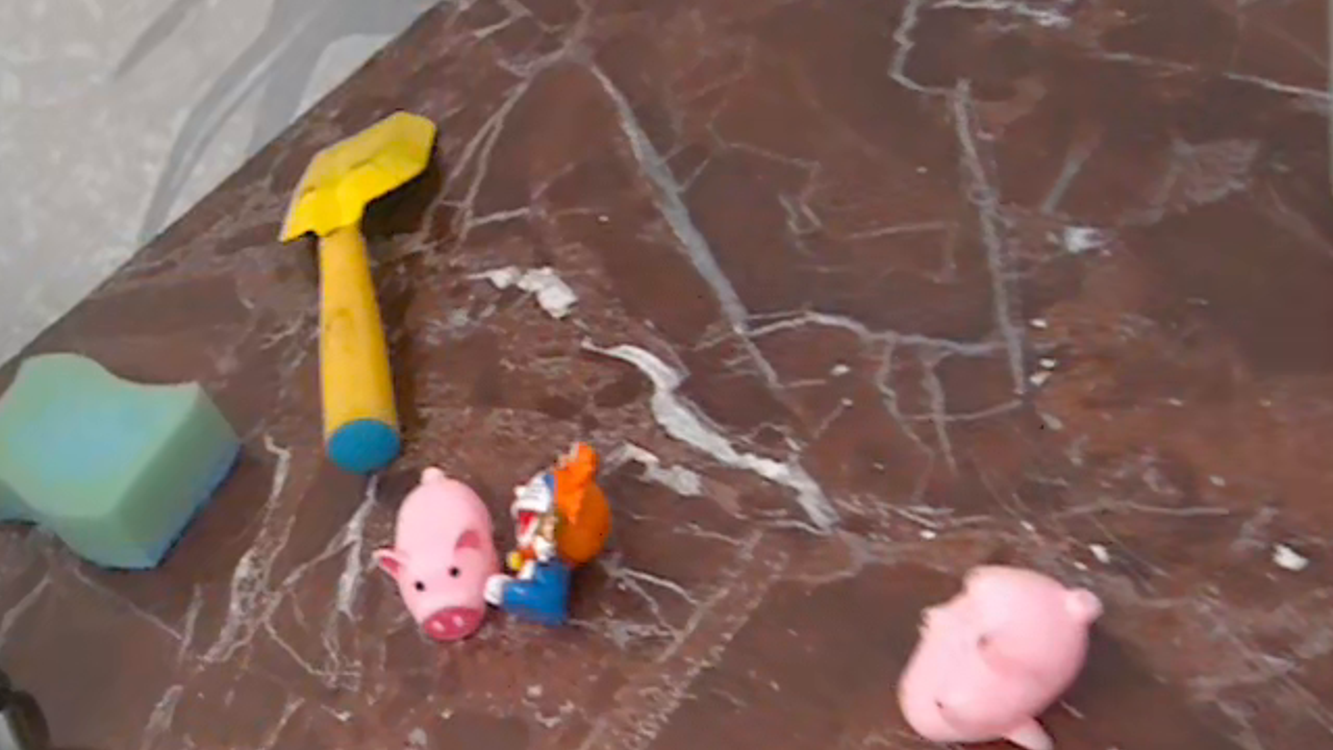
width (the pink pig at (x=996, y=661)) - 3.4 cm
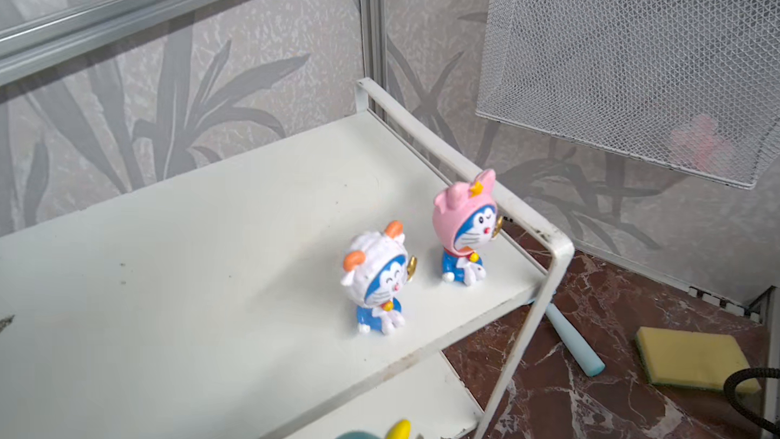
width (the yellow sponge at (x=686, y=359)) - 7.4 cm
